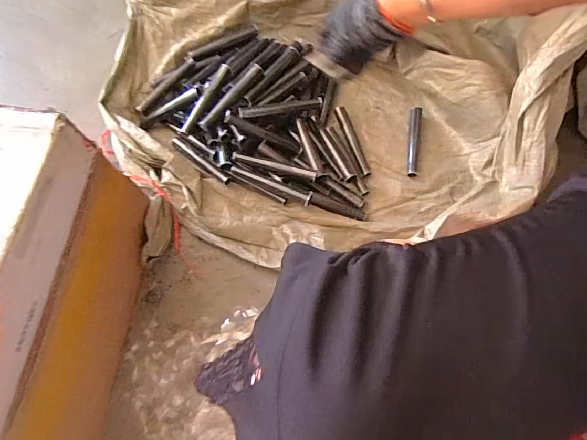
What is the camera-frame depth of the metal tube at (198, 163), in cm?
71.6
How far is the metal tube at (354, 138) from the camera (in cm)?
74.6
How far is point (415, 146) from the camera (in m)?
0.737
